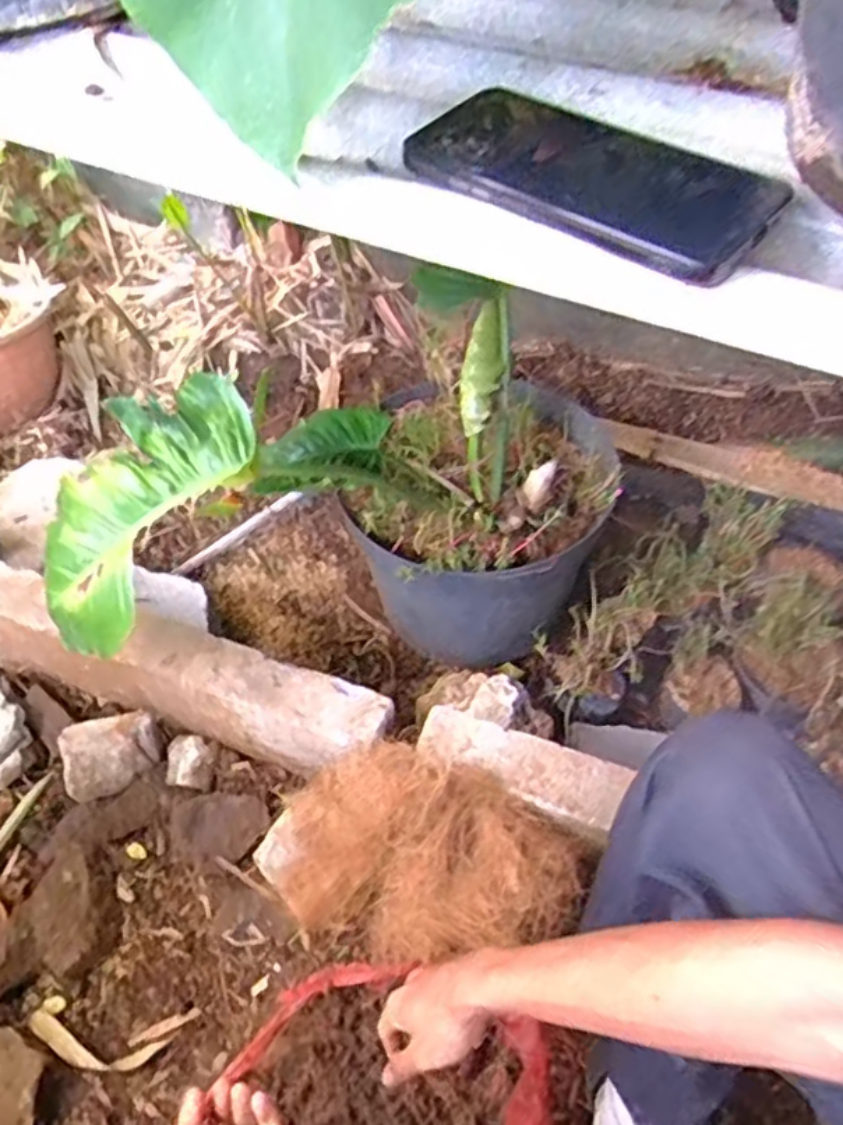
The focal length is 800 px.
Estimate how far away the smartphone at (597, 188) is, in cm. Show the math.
Edge pixels: (421, 129), (760, 240)
Real size across the line of sight ≈ 16.9 cm
Size in pixels = sqrt((760 - 421)^2 + (240 - 129)^2) = 357 px
Distance = focal length * real size / size in pixels = 800 * 16.9 / 357 = 37.9 cm
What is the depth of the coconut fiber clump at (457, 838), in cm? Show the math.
Edge pixels: (292, 853), (594, 853)
Real size across the line of sight ≈ 31.6 cm
Size in pixels = 594 - 292 = 302 px
Distance = focal length * real size / size in pixels = 800 * 31.6 / 302 = 83.7 cm
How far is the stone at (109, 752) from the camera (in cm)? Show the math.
Edge pixels: (62, 766), (160, 746)
Real size across the line of sight ≈ 12.4 cm
Size in pixels = sqrt((160 - 62)^2 + (766 - 746)^2) = 100 px
Distance = focal length * real size / size in pixels = 800 * 12.4 / 100 = 99.2 cm
